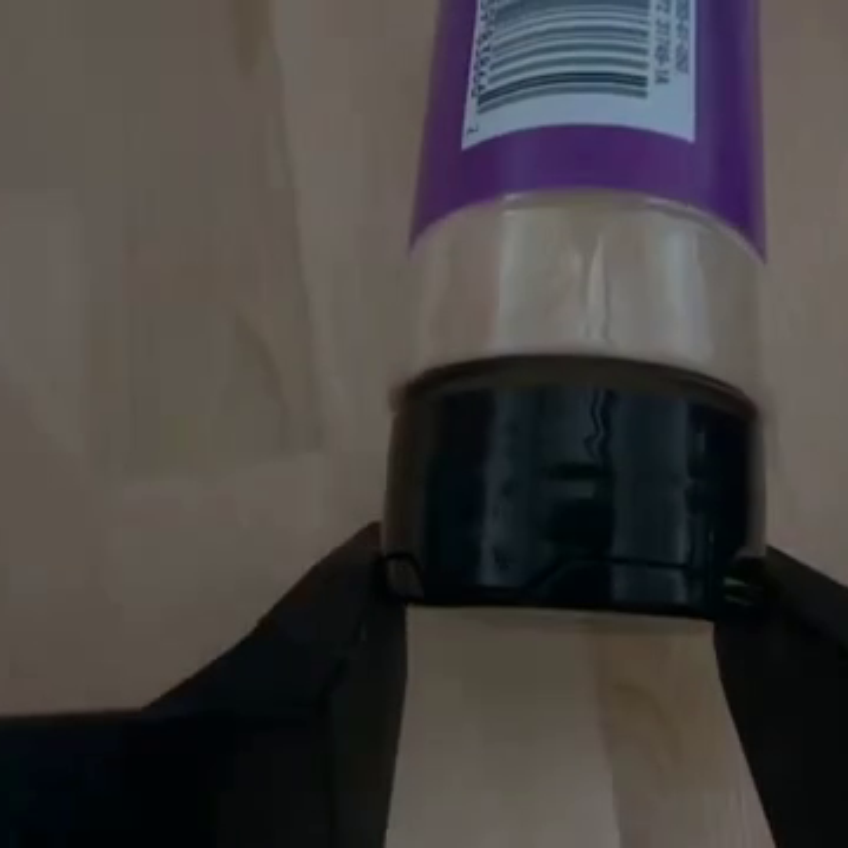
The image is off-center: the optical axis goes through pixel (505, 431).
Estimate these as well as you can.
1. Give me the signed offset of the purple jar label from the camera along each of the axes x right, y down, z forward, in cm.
(1.0, -3.6, 8.2)
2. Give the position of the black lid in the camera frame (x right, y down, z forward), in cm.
(0.7, 0.6, 7.6)
